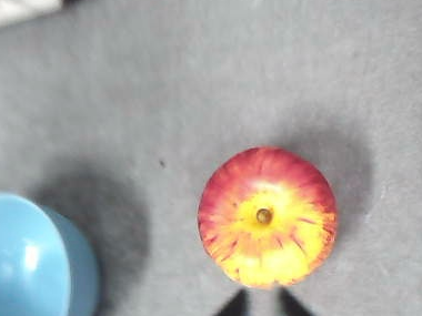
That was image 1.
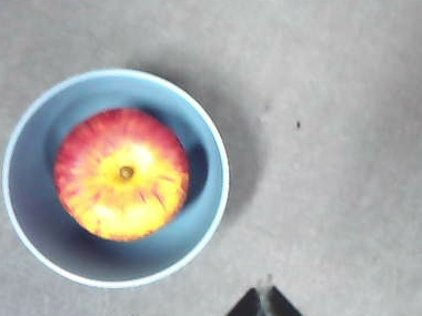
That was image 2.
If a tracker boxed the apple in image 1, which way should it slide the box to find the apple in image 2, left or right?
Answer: left
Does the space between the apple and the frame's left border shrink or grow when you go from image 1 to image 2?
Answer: shrink
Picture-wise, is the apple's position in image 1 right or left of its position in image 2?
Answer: right
